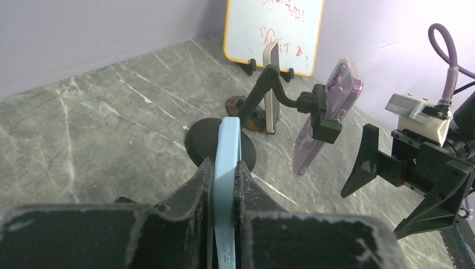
Operator: Say whether the arm needs to shift left or right to align with the purple-cased phone.
(a) right (b) left
Robot: a
Operator: Project the fingertip-to-purple-cased phone vector onto the approach axis: how long is it?
(a) 12.3 centimeters (b) 7.8 centimeters
Robot: a
